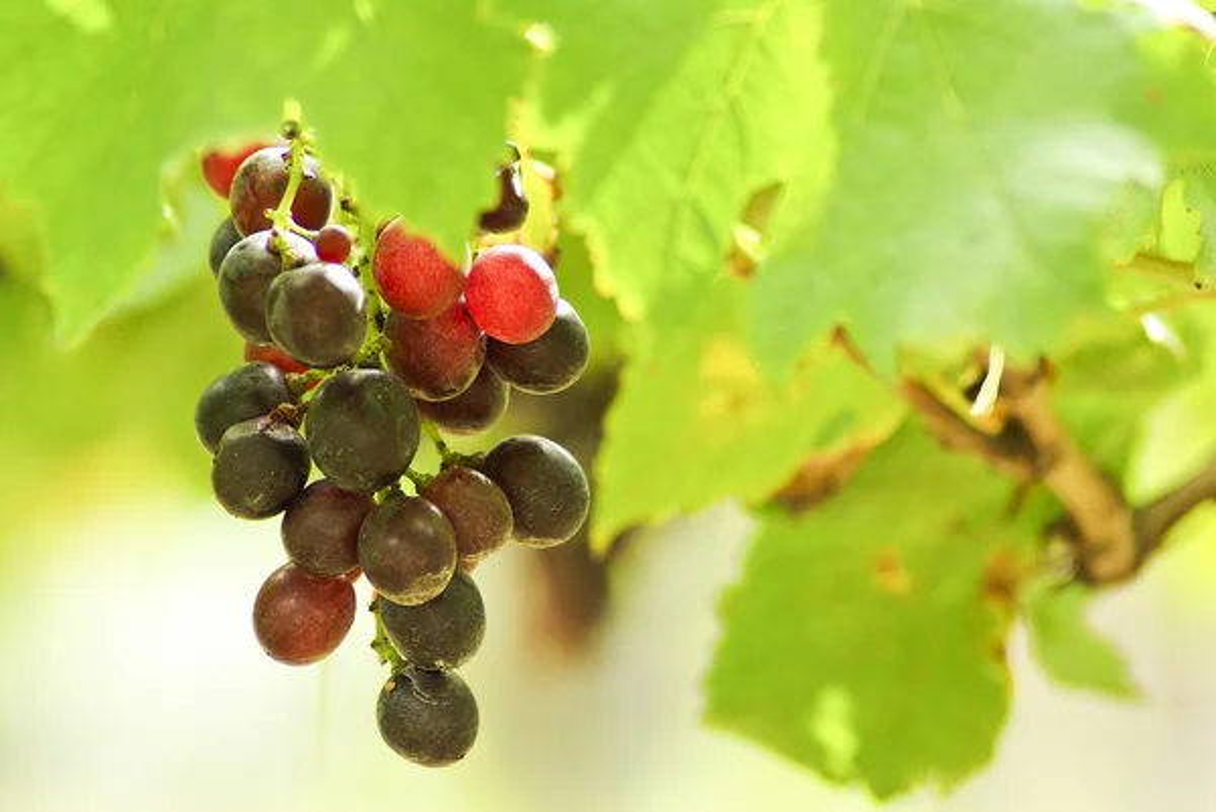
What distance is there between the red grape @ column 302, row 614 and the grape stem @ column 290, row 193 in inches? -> 2.9 inches
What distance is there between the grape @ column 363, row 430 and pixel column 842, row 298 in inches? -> 3.2 inches
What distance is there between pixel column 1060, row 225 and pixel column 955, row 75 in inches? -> 1.4 inches
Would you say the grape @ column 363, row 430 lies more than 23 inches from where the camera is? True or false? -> False
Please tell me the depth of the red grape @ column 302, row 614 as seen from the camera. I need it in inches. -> 14.5 inches
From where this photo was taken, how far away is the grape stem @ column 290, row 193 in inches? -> 14.0 inches
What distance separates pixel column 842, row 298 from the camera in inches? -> 13.5 inches
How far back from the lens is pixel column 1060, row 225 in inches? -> 13.0 inches
